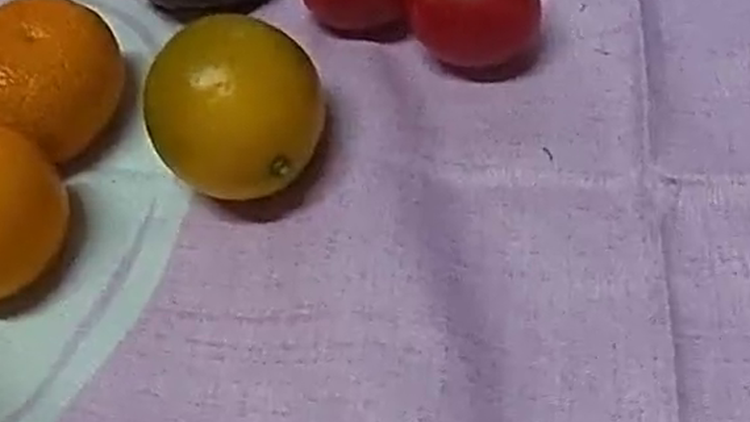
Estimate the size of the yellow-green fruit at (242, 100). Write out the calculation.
Real size ≈ 3.6 cm
Endpoints: (172, 171), (298, 45)
Apparent size = √((298 - 172)² + (171 - 45)²) = 178 px
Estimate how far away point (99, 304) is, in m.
0.16
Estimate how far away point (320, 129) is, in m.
0.16
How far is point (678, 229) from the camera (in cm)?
15.2
